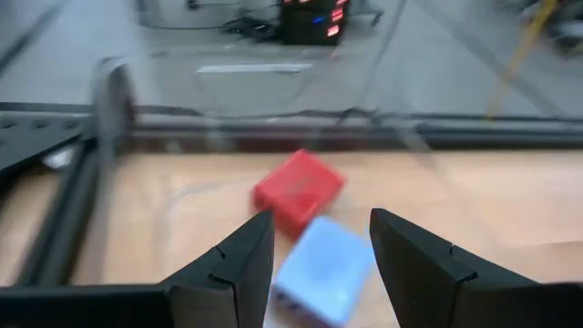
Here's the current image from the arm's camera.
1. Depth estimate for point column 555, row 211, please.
0.283 m
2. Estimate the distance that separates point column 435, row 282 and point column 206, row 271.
0.051 m
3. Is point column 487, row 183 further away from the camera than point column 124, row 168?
yes
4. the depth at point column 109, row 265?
0.187 m
